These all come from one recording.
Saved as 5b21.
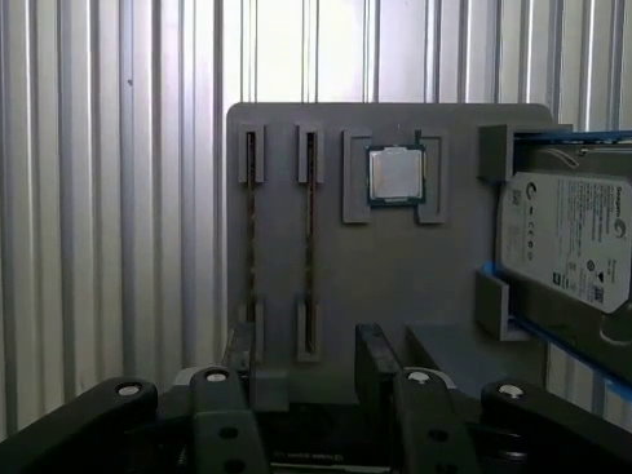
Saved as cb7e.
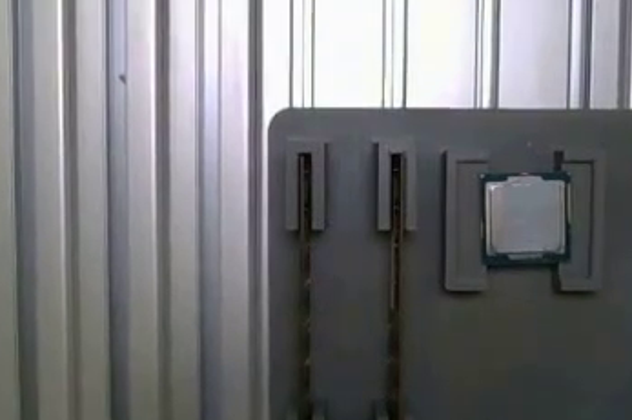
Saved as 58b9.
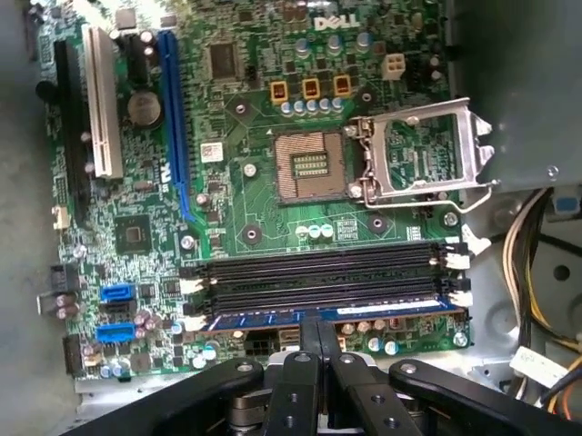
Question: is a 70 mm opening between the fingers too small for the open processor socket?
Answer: no

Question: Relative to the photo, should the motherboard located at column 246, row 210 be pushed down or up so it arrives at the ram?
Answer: down

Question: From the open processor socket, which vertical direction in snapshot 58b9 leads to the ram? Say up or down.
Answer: down

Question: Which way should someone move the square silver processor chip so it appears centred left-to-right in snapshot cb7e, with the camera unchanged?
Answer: left

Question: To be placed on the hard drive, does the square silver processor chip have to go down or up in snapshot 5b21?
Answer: down

